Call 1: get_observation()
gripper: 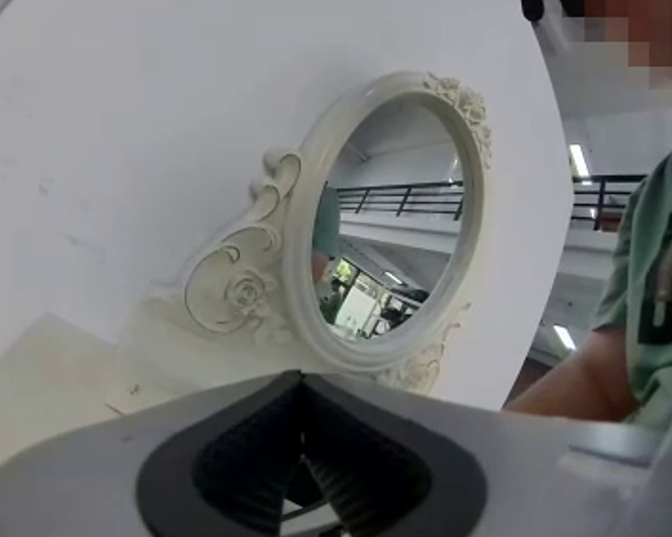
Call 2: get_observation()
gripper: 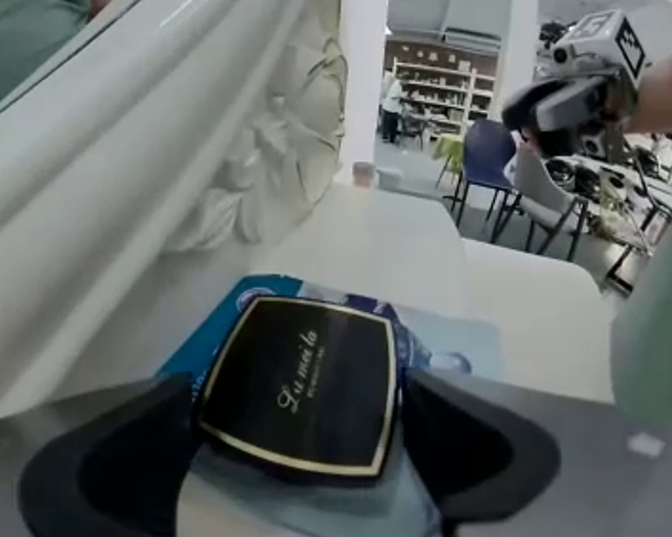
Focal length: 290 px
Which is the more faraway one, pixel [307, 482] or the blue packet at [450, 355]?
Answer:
blue packet at [450, 355]
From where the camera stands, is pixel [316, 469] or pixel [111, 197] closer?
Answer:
pixel [111, 197]
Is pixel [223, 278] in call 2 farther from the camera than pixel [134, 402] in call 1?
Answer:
no
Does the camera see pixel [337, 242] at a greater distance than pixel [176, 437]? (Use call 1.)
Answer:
yes
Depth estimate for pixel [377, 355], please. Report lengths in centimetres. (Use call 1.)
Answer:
61.0
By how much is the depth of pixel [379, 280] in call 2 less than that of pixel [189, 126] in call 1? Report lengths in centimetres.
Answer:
16.2
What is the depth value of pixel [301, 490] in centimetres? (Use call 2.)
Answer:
9.3
